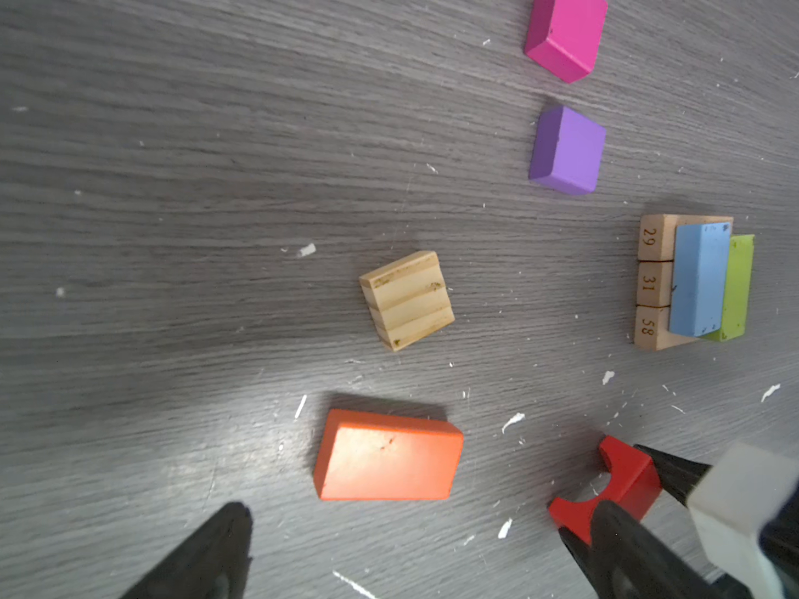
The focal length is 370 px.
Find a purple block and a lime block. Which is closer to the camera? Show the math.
Purple block: at (566, 151), depth ≈ 16.8 cm
Lime block: at (738, 284), depth ≈ 22.6 cm
Comparison: 16.8 < 22.6
Closer: purple block
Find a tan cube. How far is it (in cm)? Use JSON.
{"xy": [405, 300], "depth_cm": 14.4}
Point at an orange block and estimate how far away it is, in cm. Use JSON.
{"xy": [389, 456], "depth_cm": 15.1}
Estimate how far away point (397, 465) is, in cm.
15.3
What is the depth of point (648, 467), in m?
0.21
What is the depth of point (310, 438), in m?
0.15
